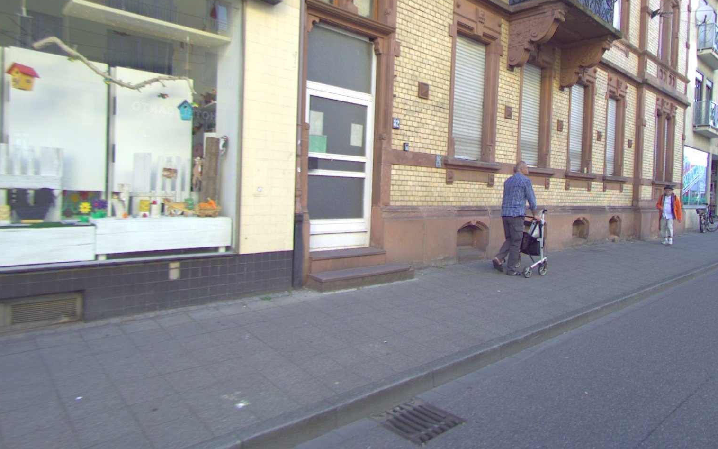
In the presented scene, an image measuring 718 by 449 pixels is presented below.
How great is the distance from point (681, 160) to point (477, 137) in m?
11.9

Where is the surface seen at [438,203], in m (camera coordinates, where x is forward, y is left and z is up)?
(7.70, -1.31, 0.33)

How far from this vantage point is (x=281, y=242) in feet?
18.3

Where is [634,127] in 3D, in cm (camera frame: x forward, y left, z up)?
(1331, -808, 272)

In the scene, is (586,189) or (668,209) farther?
(668,209)

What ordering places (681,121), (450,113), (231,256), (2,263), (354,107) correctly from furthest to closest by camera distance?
(681,121) > (450,113) > (354,107) > (231,256) > (2,263)

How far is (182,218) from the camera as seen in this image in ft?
16.0

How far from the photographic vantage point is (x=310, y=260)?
597 cm

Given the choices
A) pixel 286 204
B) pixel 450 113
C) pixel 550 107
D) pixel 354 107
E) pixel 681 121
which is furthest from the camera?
pixel 681 121

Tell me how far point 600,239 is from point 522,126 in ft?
14.2

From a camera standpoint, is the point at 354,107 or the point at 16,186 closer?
the point at 16,186

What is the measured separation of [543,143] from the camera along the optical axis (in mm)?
10092

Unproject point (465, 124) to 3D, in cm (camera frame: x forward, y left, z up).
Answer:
(834, -192, 173)

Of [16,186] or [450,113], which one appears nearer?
[16,186]

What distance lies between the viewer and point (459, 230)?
8.35 metres

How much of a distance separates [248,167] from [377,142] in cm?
227

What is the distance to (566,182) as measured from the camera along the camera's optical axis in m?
10.7

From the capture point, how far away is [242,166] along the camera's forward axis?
16.7 feet

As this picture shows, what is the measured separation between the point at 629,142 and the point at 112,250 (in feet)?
44.5

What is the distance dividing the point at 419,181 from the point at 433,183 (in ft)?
1.17

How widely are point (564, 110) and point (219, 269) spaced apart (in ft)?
28.4

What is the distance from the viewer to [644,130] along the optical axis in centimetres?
1344

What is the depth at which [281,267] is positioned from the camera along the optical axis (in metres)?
5.58
